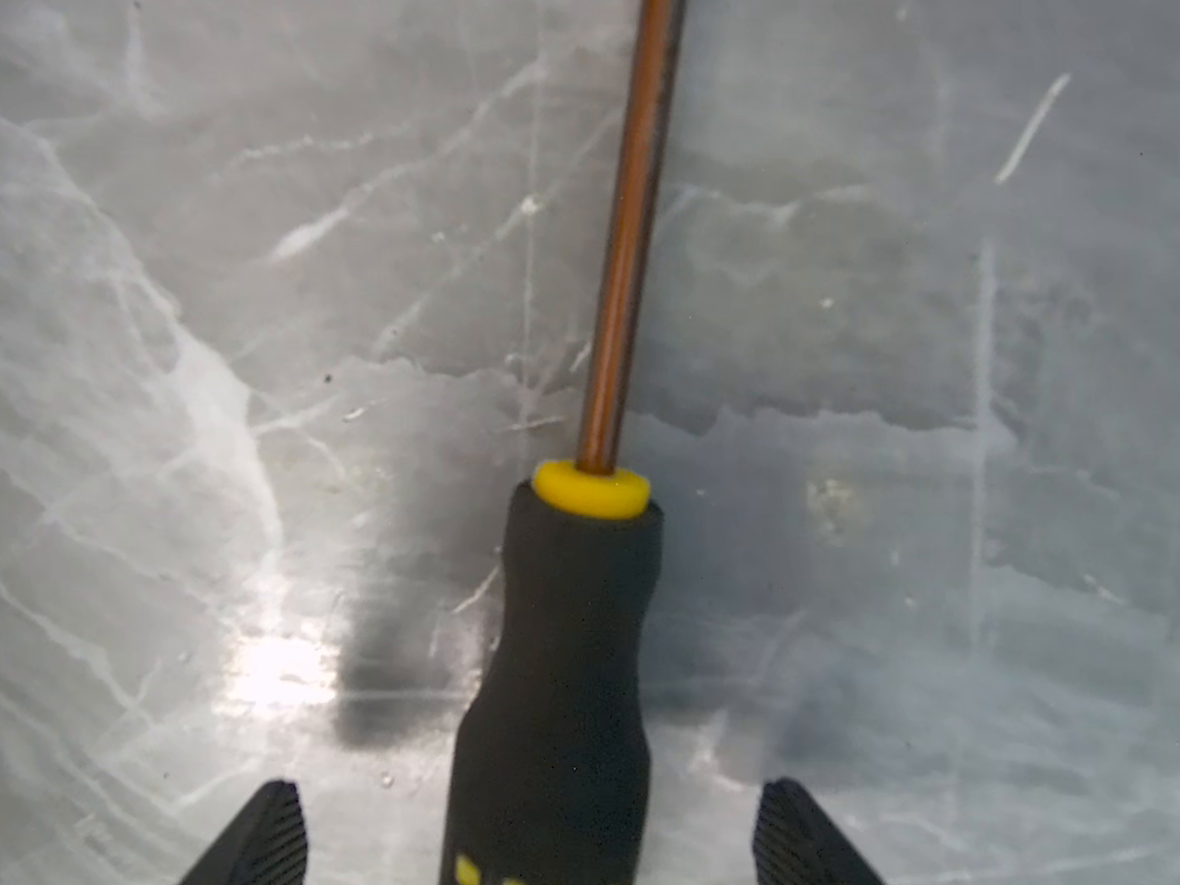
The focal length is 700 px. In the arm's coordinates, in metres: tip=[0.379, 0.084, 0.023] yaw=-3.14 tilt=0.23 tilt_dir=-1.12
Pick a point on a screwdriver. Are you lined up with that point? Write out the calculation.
Screwdriver: pixel (551, 732)
Going straight down, the gripper lands at: (539, 819)
Error right in the picture ≈ 0.003 m
Error up in the picture ≈ 0.019 m
Picture right, in the arm's axes = (cos(yaw), sin(yaw)) = (cos(-3.14), sin(-3.14)) = (-1.000, -0.002)
Picture up, in the arm's axes = (-sin(yaw), cos(yaw)) = (0.002, -1.000)
Move = error right * picture right + error up * picture up = 0.003 * (-1.000, -0.002) + 0.019 * (0.002, -1.000) = (-0.003, -0.019) m
New position = tip + move = (0.379, 0.084) + (-0.003, -0.019) = (0.376, 0.065) m
Distance to move = sqrt((-0.003)^2 + (-0.019)^2) = 0.019 m
Lined up (within 0.02 m)? 0.019 < 0.02, so yes
